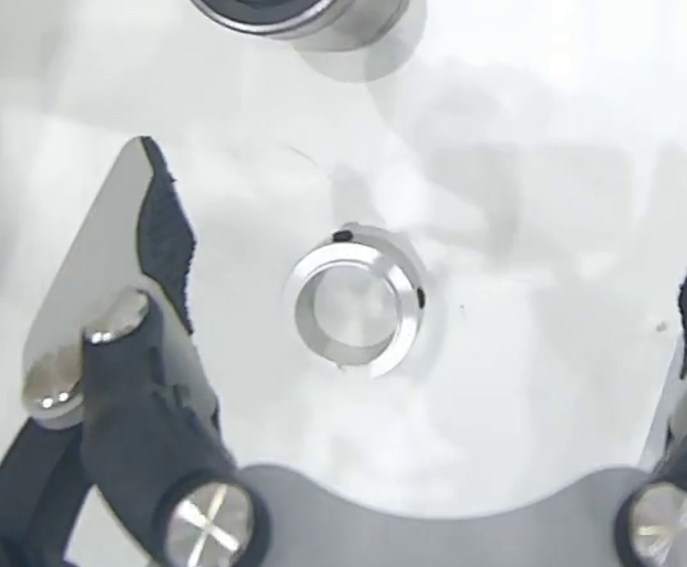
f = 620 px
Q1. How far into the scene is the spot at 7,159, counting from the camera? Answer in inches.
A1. Depth: 10.2 in.

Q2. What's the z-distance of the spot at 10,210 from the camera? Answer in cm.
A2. Around 26.5 cm.

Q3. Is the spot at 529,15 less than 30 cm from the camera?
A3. yes

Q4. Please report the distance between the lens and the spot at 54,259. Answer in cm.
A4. About 26.6 cm from the camera.

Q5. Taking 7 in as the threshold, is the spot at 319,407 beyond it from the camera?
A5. yes

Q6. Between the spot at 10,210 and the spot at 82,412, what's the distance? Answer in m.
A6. Somewhere around 0.205 m.

